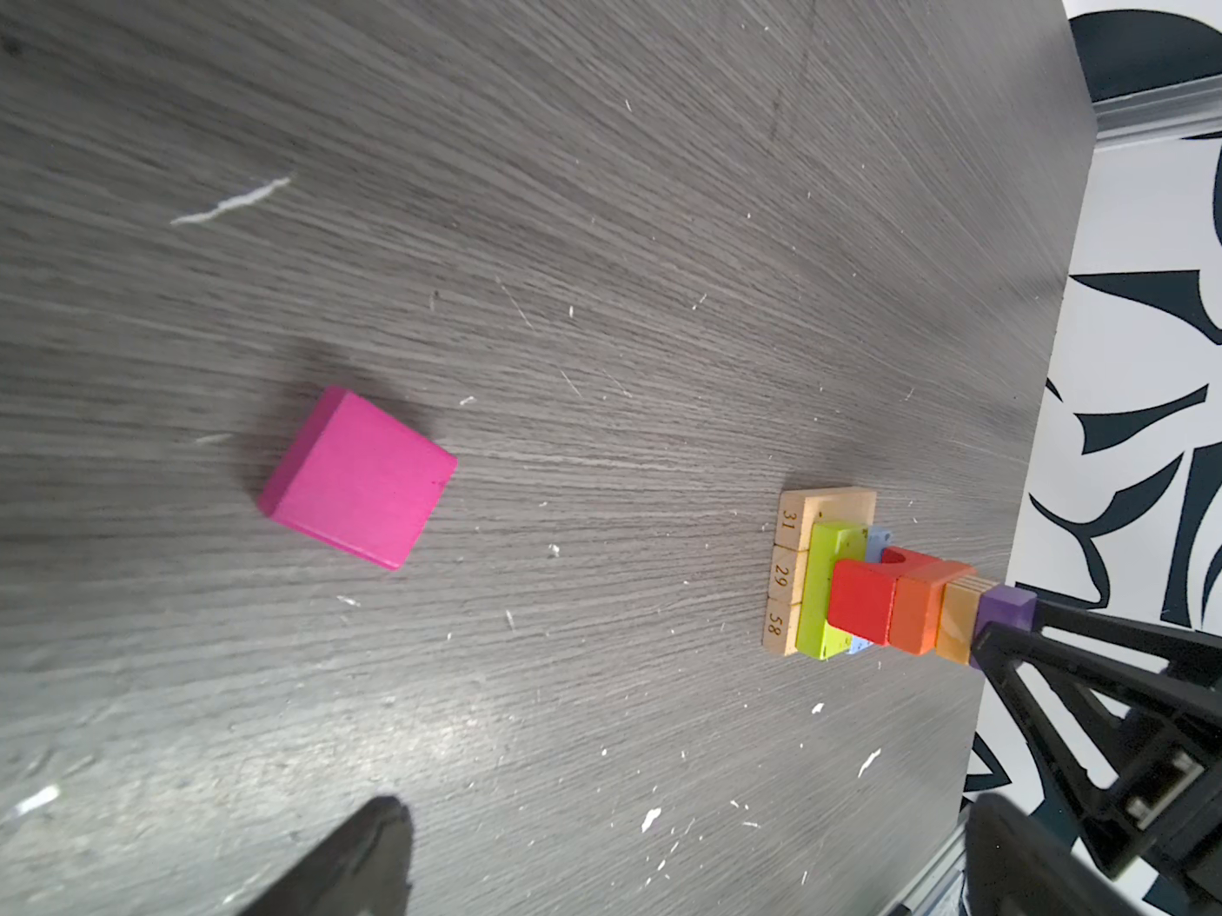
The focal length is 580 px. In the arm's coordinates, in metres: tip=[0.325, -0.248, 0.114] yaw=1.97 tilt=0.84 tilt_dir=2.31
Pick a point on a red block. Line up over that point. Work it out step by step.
Red block: at (865, 584)
Where the gripper would land: (413, 642)
Gap right in the image ~ 0.177 m
Gap up in the image ~ -0.020 m (measured parallel to the ground, though from here the point appears above the landing spot)
Image right, in the arm's axes = (cos(yaw), sin(yaw)) = (cos(1.97), sin(1.97)) = (-0.389, 0.921)
Image up, in the arm's axes = (-sin(yaw), cos(yaw)) = (-0.921, -0.389)
Move = gap right * image right + gap up * image up = 0.177 * (-0.389, 0.921) + (-0.020) * (-0.921, -0.389) = (-0.050, 0.171) m
New position = tip + move = (0.325, -0.248) + (-0.050, 0.171) = (0.275, -0.077) m
Length of the move = sqrt((-0.050)**2 + 0.171**2) = 0.178 m
Already lined up (within 0.02 m)? 0.178 >= 0.02, so no
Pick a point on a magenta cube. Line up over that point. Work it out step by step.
Magenta cube: at (355, 487)
Where the gripper would land: (413, 642)
Gap right in the image ~ -0.016 m
Gap up in the image ~ 0.045 m
Image right, in the arm's axes = (cos(yaw), sin(yaw)) = (cos(1.97), sin(1.97)) = (-0.389, 0.921)
Image up, in the arm's axes = (-sin(yaw), cos(yaw)) = (-0.921, -0.389)
Move = gap right * image right + gap up * image up = -0.016 * (-0.389, 0.921) + 0.045 * (-0.921, -0.389) = (-0.035, -0.032) m
New position = tip + move = (0.325, -0.248) + (-0.035, -0.032) = (0.290, -0.280) m
Length of the move = sqrt((-0.035)**2 + (-0.032)**2) = 0.047 m
Already lined up (within 0.02 m)? 0.047 >= 0.02, so no
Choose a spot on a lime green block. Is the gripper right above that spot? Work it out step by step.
Lime green block: at (836, 537)
Where the gripper would land: (413, 642)
Gap right in the image ~ 0.181 m
Gap up in the image ~ -0.005 m (measured parallel to the ground, though from here the point appears above the landing spot)
Image right, in the arm's axes = (cos(yaw), sin(yaw)) = (cos(1.97), sin(1.97)) = (-0.389, 0.921)
Image up, in the arm's axes = (-sin(yaw), cos(yaw)) = (-0.921, -0.389)
Move = gap right * image right + gap up * image up = 0.181 * (-0.389, 0.921) + (-0.005) * (-0.921, -0.389) = (-0.066, 0.169) m
New position = tip + move = (0.325, -0.248) + (-0.066, 0.169) = (0.259, -0.079) m
Length of the move = sqrt((-0.066)**2 + 0.169**2) = 0.181 m
Lined up (within 0.02 m)? 0.181 >= 0.02, so no
